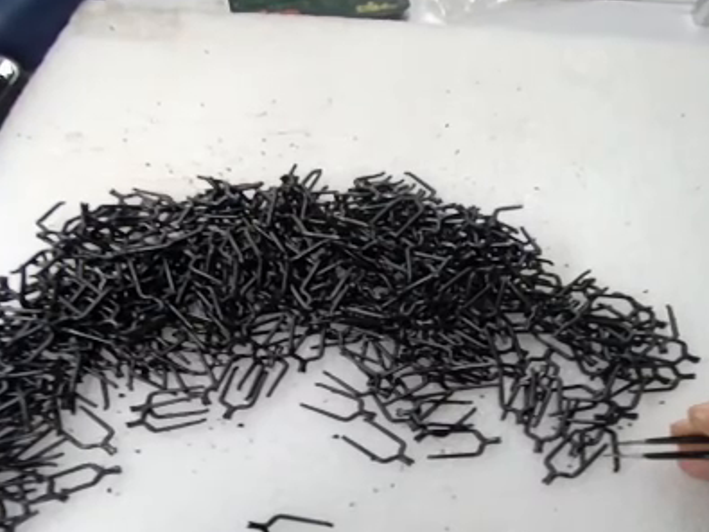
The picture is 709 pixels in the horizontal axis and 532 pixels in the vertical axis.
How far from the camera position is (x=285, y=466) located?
12.8cm

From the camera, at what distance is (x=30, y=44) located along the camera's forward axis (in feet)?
0.839

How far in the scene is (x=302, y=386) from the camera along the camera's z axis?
0.144 metres

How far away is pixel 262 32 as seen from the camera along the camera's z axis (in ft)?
0.851

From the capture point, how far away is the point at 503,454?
127mm

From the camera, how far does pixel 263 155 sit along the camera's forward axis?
209 millimetres

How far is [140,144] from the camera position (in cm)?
21.4

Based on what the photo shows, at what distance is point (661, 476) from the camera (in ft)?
0.397

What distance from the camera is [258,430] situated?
0.136 metres
